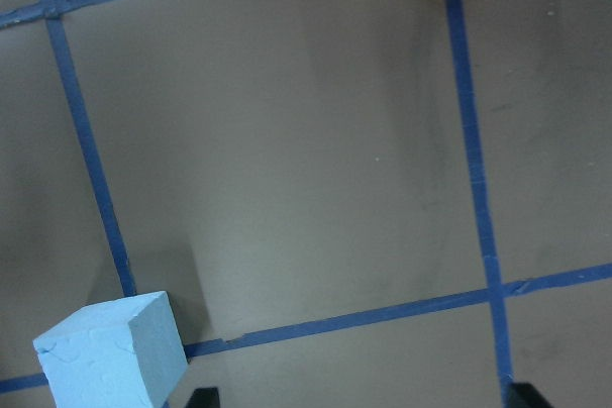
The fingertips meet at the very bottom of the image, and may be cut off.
Prompt: tcp to the block seen at (113, 362) along the approach axis, how far
Answer in inches. Answer in a sentence.
Response: I'd say 4.2 inches.

Prompt: If the gripper were to line up with the block seen at (113, 362), would it shift left or right? Tell me briefly.
Response: Left.

